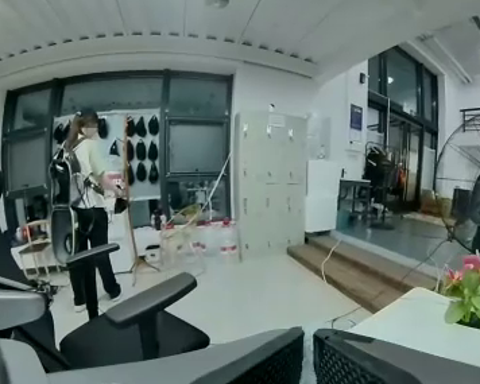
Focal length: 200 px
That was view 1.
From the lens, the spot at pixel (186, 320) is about 1.42 metres away.
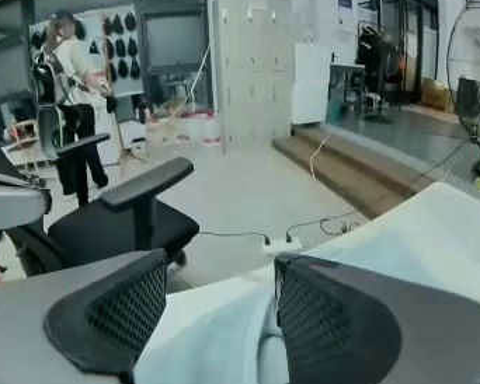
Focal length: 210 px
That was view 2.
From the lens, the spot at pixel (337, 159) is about 2.02 metres away.
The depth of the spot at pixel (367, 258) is 0.24 metres.
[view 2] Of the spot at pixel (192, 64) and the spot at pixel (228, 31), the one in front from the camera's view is the spot at pixel (228, 31).
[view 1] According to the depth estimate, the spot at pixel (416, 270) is 1.30 metres from the camera.
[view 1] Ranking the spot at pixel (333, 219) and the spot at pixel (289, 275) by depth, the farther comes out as the spot at pixel (333, 219).
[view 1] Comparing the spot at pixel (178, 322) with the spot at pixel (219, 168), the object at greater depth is the spot at pixel (219, 168).
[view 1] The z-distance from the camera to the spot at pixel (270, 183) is 2.54 metres.
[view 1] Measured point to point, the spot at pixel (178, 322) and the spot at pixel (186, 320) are 0.82 metres apart.
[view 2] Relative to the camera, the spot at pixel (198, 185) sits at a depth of 1.90 metres.
